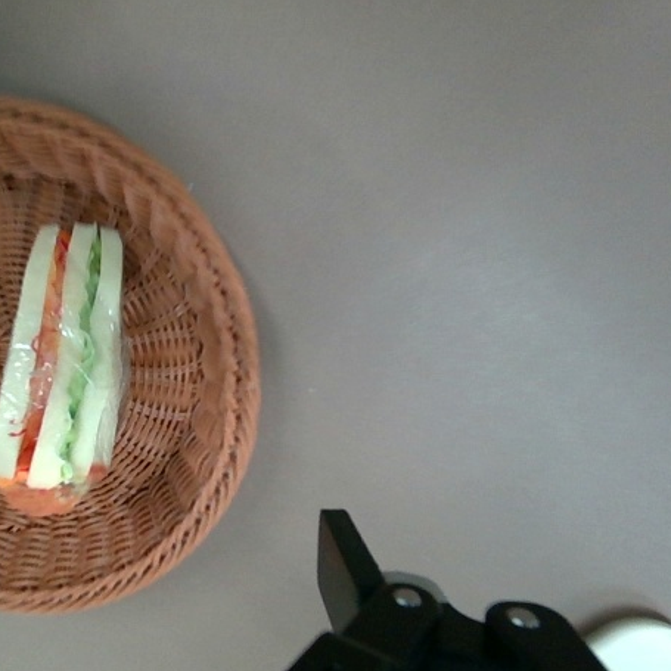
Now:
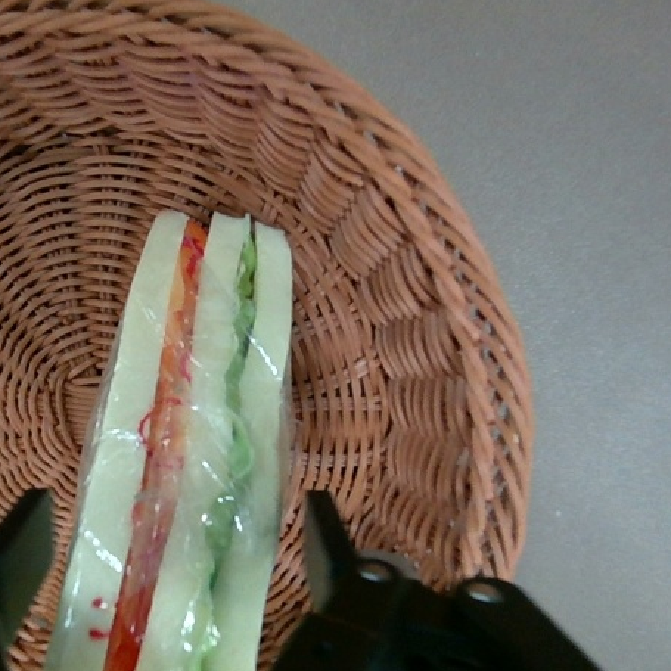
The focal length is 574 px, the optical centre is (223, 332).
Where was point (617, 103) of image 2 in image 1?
[306, 143]
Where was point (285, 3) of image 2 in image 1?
[111, 91]
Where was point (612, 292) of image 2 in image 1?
[320, 252]
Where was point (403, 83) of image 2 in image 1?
[186, 136]
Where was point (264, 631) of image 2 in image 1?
[141, 488]
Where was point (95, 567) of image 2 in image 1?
[12, 407]
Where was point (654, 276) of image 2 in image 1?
[340, 241]
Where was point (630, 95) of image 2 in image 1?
[312, 138]
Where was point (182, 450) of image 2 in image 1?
[55, 351]
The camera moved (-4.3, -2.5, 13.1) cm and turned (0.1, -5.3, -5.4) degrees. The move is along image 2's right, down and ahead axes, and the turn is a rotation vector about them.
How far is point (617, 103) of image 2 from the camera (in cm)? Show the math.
Match in image 1: (306, 143)
Lens distortion: small
With the camera's turn undone = (306, 143) rotated by (-0.1, 5.3, 5.4) degrees = (379, 152)
Parallax in x = 379 - 617 = -238 px
Pixels from centre = 379 - 223 = 156 px
Depth = (focal length * move right - pixels from centre * move ahead) / parallax = (574 * (-4.3) - 156 * 13.1) / (-238) = (-2468.2 - 2043.6) / (-238) = -4511.8 / (-238) = 19.0 cm
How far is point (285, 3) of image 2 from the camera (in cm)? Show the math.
Match in image 1: (111, 91)
Lens distortion: small
With the camera's turn undone = (111, 91) rotated by (-0.1, 5.3, 5.4) degrees = (188, 88)
Parallax in x = 188 - 285 = -97 px
Pixels from centre = 188 - 223 = -35 px
Depth = (focal length * move right - pixels from centre * move ahead) / parallax = (574 * (-4.3) - (-35) * 13.1) / (-97) = (-2468.2 - (-458.5)) / (-97) = -2009.7 / (-97) = 20.7 cm
